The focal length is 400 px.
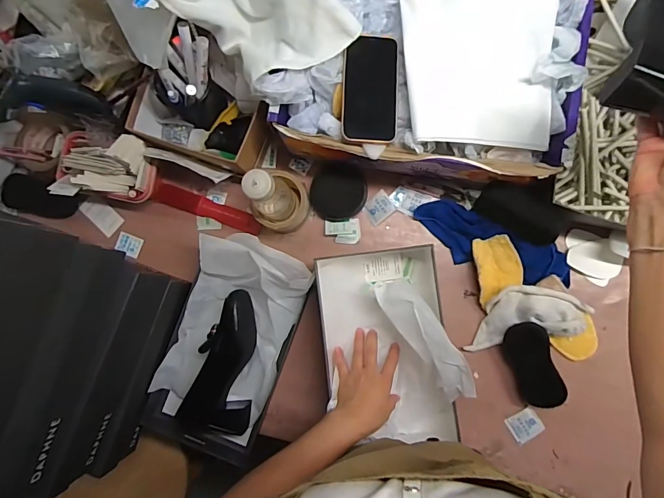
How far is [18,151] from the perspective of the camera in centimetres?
68.9

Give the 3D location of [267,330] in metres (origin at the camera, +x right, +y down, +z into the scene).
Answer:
(-0.103, 0.131, 0.638)

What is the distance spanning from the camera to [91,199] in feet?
2.297

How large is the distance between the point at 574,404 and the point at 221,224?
0.645 metres

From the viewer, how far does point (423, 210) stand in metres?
0.652

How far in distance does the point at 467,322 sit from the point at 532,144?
289mm

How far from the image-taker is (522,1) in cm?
50.0

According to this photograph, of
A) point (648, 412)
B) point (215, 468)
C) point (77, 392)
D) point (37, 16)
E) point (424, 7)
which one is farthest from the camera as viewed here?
point (215, 468)

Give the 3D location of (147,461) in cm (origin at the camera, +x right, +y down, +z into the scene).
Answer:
(-33.9, 39.2, 73.5)

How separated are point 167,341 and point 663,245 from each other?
0.637 m

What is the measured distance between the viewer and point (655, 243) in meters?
0.359

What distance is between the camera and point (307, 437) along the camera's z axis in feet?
1.649

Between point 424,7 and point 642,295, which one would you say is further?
point 424,7

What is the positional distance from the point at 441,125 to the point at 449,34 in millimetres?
124

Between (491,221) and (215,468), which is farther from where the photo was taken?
(215,468)

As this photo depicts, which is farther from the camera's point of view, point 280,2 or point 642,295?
point 280,2

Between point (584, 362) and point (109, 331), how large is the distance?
0.691 m

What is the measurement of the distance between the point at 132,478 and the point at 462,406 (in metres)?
0.603

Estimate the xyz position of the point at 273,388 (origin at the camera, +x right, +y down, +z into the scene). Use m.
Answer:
(-0.096, 0.231, 0.659)

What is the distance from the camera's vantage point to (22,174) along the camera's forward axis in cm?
71.1

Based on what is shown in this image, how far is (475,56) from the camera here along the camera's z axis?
20.28 inches

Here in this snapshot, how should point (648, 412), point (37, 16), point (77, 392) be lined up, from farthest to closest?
1. point (37, 16)
2. point (77, 392)
3. point (648, 412)

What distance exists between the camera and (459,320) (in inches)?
25.38
